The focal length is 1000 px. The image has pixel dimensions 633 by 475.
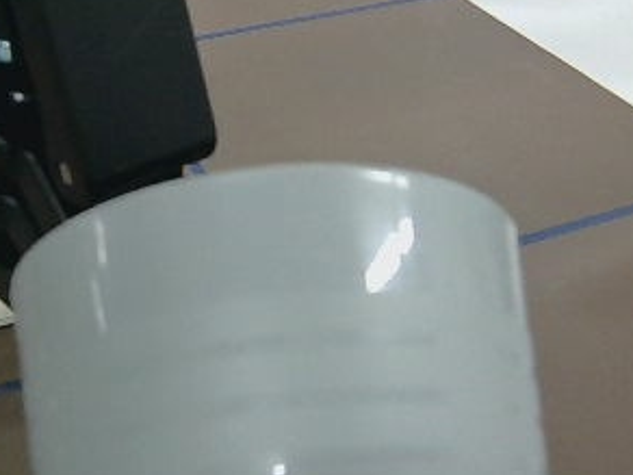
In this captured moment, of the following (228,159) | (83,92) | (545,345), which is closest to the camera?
(83,92)

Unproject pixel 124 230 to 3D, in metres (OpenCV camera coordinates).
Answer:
(-0.029, -0.001, 0.153)

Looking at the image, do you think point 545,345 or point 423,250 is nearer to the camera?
point 423,250

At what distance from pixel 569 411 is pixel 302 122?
36.2 cm

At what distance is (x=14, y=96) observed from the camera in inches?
8.29

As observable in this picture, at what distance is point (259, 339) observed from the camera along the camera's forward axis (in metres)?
0.147

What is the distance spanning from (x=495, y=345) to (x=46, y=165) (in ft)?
0.332

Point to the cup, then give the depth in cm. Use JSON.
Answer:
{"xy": [289, 421], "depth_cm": 14.5}

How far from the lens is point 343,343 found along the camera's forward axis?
0.490ft

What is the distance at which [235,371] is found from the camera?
0.479 ft

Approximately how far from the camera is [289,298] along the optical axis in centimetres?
14.9

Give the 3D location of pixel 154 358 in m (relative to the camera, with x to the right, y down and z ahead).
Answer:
(-0.024, 0.018, 0.149)

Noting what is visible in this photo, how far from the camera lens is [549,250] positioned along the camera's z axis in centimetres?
76.1

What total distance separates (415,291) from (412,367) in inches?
0.46

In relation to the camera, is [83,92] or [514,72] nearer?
[83,92]

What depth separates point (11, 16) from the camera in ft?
0.628

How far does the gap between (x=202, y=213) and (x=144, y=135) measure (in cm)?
4.8

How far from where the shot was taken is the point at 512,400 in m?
0.165
